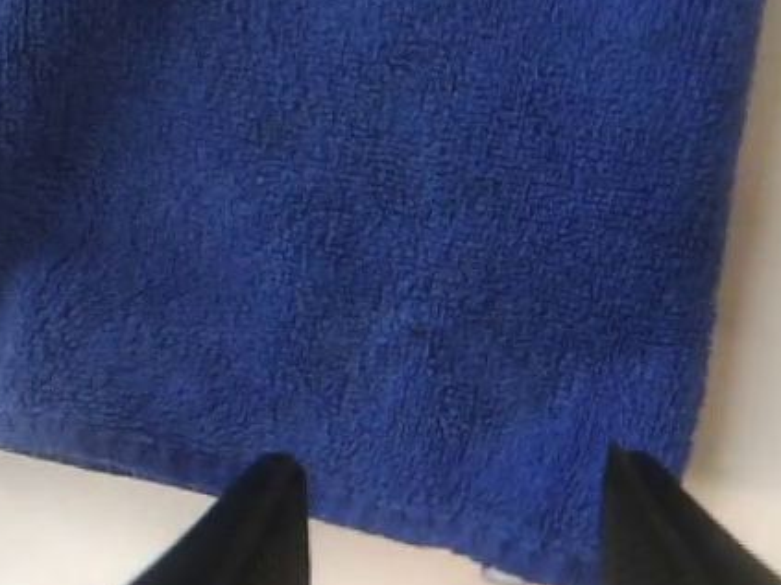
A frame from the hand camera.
In the gripper's forward direction, the gap from the tips to the blue cloth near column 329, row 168 measures 2.5 inches.
In this image, the blue cloth sits on the gripper's left.
Per the wrist feed, pointing the jaws at the blue cloth needs a move up.
